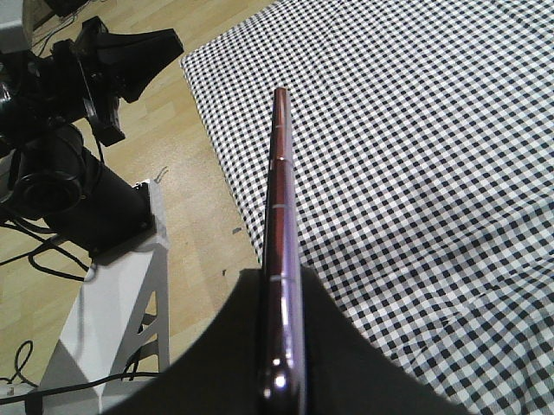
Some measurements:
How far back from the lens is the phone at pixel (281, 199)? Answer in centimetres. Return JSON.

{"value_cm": 12.5}

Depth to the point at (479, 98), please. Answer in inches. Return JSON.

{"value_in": 30.9}

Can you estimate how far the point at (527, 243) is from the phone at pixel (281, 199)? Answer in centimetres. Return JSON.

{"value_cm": 61.7}

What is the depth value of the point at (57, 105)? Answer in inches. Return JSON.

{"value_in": 15.4}

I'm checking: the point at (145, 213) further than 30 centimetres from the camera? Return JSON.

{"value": true}

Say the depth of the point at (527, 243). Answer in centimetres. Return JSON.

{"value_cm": 62.2}

